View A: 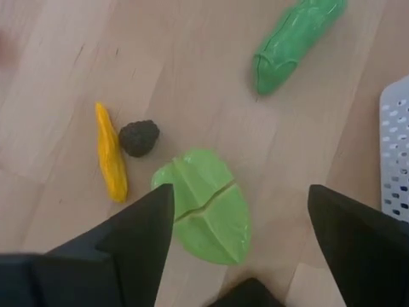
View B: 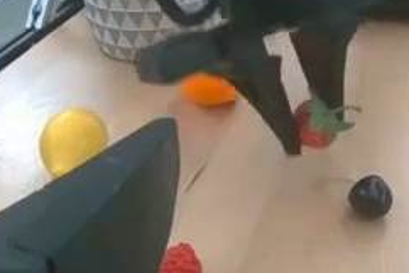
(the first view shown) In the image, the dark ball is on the left.
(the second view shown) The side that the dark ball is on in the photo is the right.
